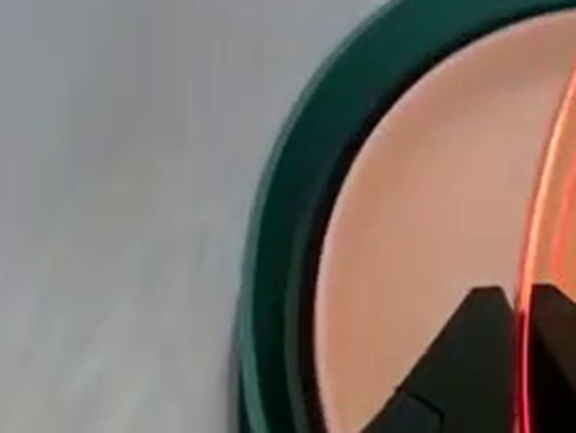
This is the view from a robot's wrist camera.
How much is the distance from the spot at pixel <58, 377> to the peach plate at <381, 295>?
86 millimetres.
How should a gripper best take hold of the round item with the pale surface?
It should grasp the item gently by its rim and keep it level while lifting.
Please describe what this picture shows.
The picture shows a round, peach-coloured plate-like object resting within a larger dark teal one on a pale grey surface, with dark gripper fingers and a glowing red line at the lower right.
